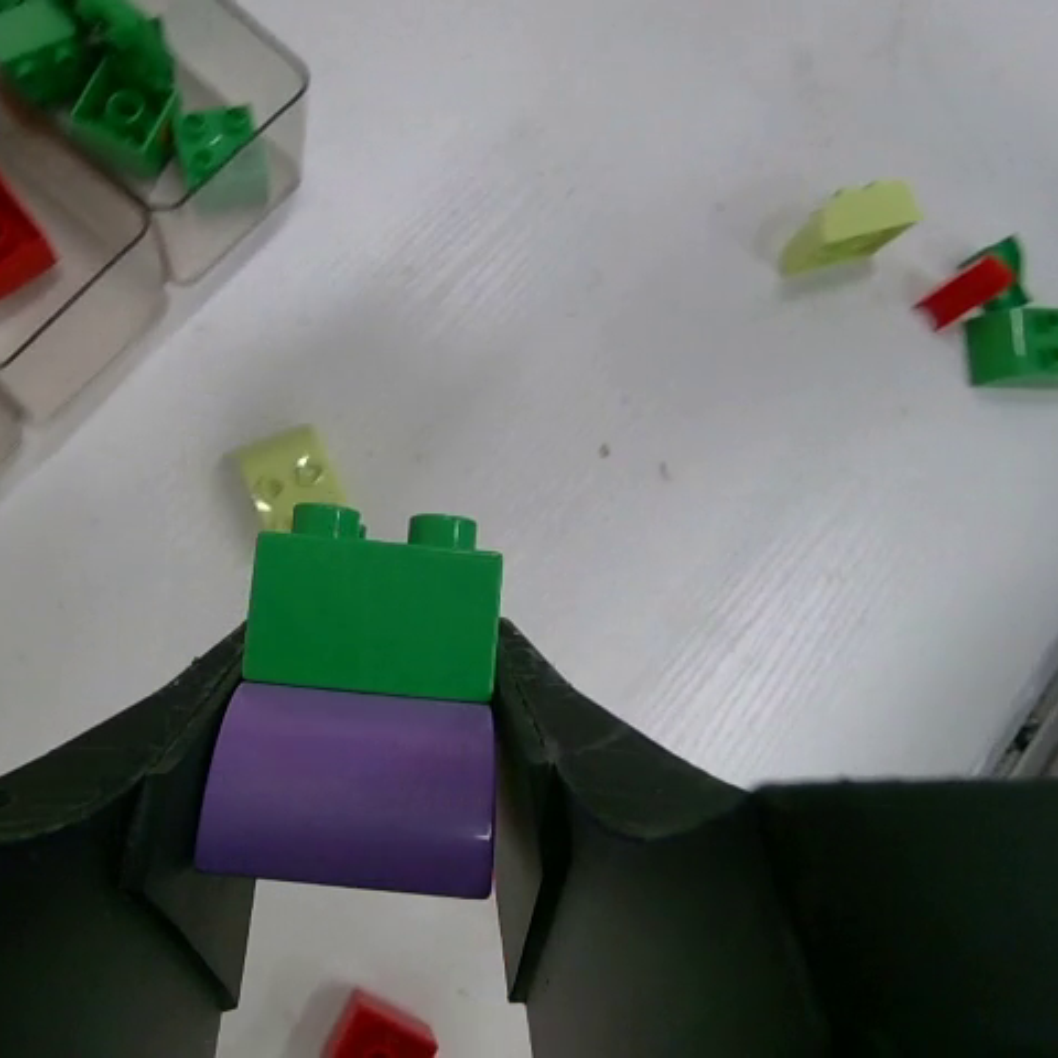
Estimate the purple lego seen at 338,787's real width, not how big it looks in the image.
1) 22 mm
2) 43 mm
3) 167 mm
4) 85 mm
1
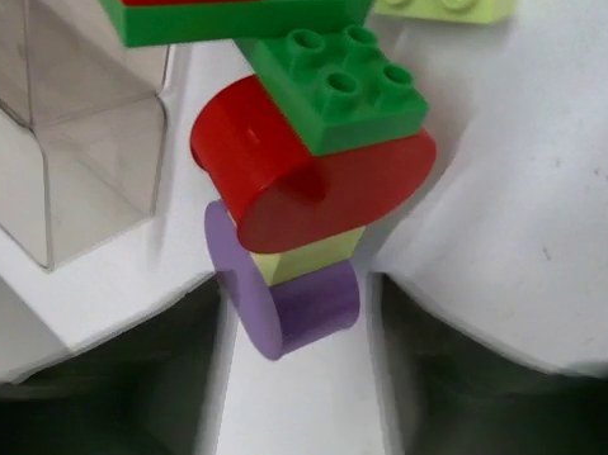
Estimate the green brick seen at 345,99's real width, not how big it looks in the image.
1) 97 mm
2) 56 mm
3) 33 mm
3
